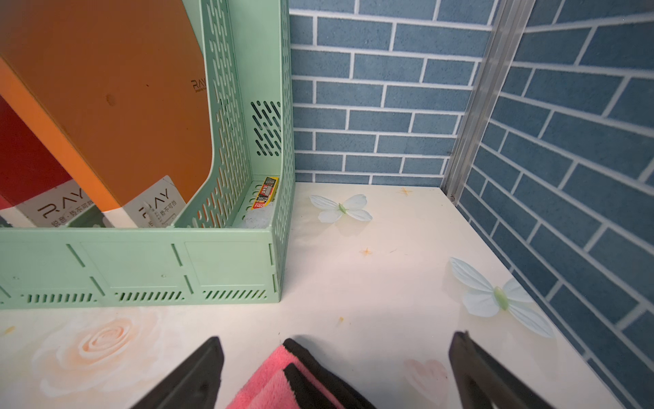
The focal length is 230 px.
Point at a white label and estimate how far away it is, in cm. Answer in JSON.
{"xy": [153, 209], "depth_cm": 21.6}
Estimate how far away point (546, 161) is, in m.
0.311
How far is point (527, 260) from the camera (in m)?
0.339
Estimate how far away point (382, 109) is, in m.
0.420
